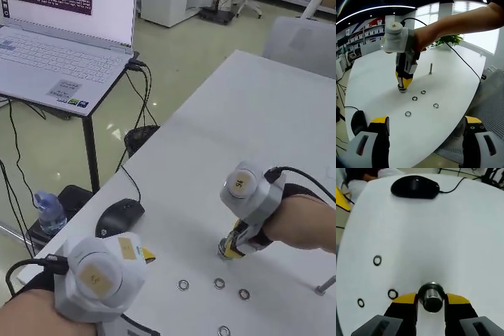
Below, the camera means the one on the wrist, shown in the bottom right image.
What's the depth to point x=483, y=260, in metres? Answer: 0.15 metres
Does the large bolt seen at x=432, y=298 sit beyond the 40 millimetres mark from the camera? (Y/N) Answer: Y
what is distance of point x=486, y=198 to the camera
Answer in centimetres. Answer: 18 centimetres
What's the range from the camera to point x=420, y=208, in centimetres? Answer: 19 centimetres
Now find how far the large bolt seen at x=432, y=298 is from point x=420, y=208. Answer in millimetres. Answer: 166 millimetres
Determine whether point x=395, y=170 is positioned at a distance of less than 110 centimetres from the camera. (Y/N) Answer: Y
